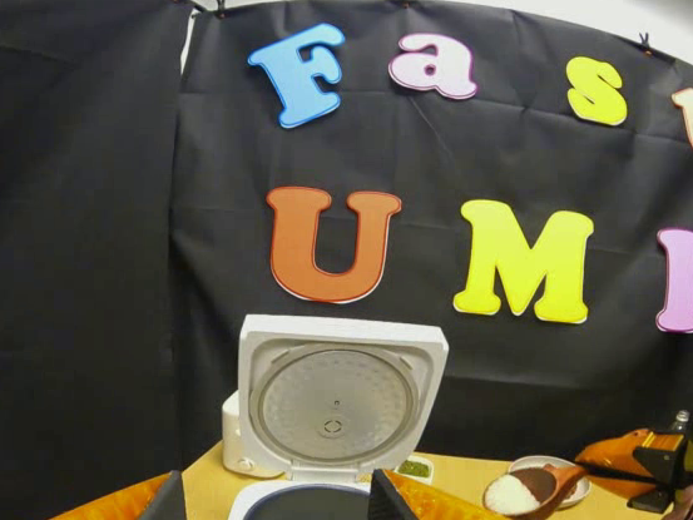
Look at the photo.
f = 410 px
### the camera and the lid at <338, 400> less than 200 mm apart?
no

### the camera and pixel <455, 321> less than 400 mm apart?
no

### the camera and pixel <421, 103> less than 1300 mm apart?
yes

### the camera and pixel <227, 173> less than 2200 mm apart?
yes

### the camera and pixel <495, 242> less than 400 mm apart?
no

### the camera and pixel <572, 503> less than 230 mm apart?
no

